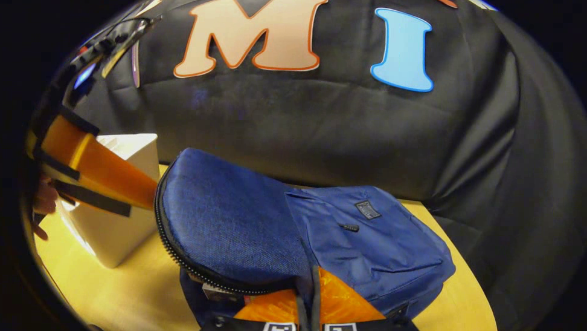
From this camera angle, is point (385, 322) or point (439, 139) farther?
point (439, 139)

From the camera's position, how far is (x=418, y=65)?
35.9 centimetres

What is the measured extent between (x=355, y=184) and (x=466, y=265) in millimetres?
378

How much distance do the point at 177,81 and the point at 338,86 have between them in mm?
457

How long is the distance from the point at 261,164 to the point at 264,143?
2.71 inches

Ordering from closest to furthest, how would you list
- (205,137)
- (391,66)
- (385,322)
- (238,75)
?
(385,322), (391,66), (238,75), (205,137)

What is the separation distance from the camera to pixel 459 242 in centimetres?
47.2

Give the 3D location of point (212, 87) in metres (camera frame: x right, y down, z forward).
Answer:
(-0.226, -0.249, 0.464)

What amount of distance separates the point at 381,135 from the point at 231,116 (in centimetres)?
39.5

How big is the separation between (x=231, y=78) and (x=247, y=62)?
6.2cm

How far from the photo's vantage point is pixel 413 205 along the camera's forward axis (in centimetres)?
48.4

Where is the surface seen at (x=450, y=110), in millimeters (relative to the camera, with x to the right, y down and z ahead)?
(424, -194, 386)

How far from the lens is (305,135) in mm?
484

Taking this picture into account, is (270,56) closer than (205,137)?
Yes

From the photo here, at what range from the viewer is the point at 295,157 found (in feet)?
1.672

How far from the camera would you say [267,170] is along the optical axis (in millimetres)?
540

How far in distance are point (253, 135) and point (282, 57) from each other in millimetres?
243

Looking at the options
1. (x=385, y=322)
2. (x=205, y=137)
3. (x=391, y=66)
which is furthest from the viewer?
(x=205, y=137)

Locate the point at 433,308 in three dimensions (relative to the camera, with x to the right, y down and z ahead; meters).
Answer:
(0.205, 0.236, 0.152)

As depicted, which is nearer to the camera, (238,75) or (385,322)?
(385,322)

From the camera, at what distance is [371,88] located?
41.0cm

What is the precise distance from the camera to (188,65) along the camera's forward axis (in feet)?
1.389

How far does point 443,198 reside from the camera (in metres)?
0.477
